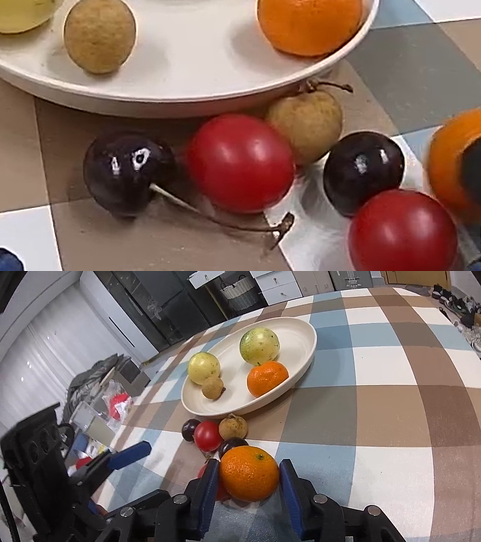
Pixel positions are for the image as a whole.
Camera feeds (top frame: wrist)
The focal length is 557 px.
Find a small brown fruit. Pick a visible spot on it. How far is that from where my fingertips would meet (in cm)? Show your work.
Where the fingertips would meet: pixel (240, 239), depth ~ 13.1 cm
Small brown fruit: pixel (99, 32), depth ~ 18.7 cm
Ahead = object depth - fingertip depth = 18.7 - 13.1 = 5.6 cm
Right of the fingertips ~ -4.9 cm
Down from the fingertips ~ -5.6 cm
Distance = sqrt(ahead**2 + right**2 + down**2) = sqrt(5.6**2 + (-4.9)**2 + (-5.6)**2) = 9.3 cm
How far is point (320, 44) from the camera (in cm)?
21.0
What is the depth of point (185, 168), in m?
0.18
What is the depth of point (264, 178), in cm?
15.9
